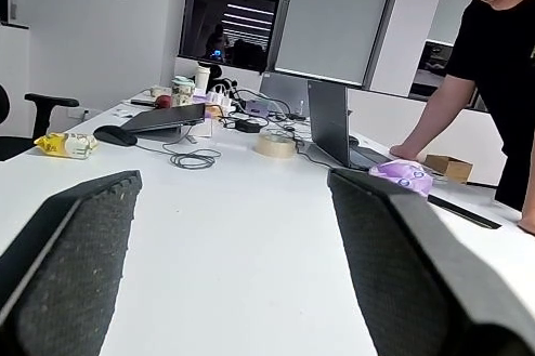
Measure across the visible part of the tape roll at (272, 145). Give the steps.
Real size ≈ 11.1 cm
Edge pixels: (257, 142), (295, 150)
Apparent size = √((295 - 257)² + (150 - 142)²) = 39 px
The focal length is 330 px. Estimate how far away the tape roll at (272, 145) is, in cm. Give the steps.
Distance = focal length · real size / apparent size = 330 · 11.1 / 39 = 93.9 cm
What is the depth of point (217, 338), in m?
0.28
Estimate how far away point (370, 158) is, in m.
1.07
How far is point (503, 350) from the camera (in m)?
0.05
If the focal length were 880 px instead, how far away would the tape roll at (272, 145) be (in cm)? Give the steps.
Distance = focal length · real size / apparent size = 880 · 11.1 / 39 = 250.5 cm
